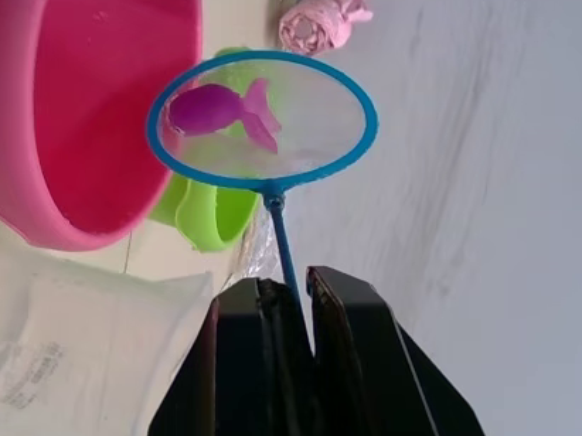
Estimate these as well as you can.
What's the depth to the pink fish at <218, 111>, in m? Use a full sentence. From the lens, the pink fish at <218, 111> is about 0.190 m away.
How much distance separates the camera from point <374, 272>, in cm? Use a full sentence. From the viewpoint of this photo, point <374, 272> is 79.6 cm away.
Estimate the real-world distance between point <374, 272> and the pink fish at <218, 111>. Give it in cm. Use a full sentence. In the real scene, point <374, 272> and the pink fish at <218, 111> are separated by 63.2 cm, point to point.
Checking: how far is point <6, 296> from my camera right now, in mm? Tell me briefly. Point <6, 296> lies at roughly 250 mm from the camera.
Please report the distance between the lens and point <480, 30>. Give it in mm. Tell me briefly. Point <480, 30> sits 736 mm from the camera.
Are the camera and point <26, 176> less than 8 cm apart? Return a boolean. False
